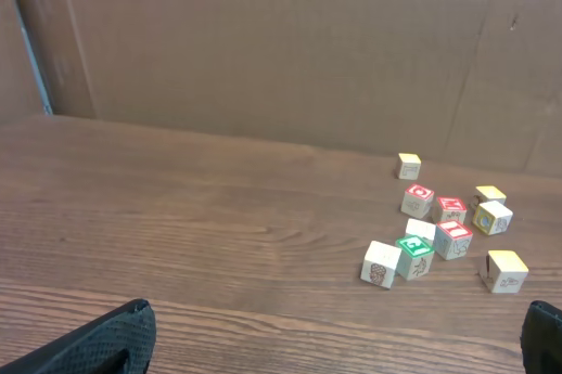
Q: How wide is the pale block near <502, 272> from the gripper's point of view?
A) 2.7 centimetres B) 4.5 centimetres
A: B
